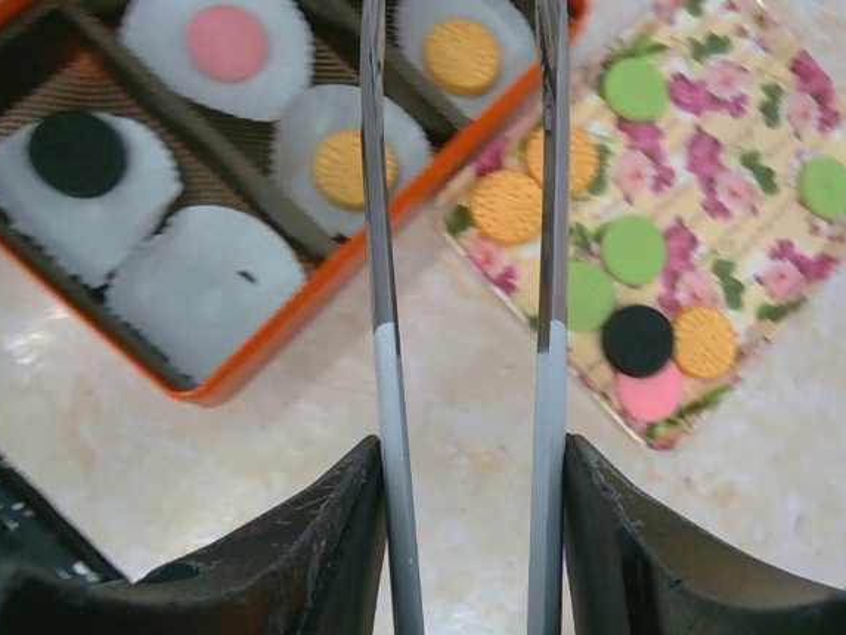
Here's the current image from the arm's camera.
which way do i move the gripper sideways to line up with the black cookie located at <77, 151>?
left

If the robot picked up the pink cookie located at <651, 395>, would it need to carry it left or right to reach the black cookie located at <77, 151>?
left

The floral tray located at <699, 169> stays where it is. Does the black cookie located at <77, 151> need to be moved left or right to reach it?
right

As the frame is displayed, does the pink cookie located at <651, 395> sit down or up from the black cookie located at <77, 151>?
down

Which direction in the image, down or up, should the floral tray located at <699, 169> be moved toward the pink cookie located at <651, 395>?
down

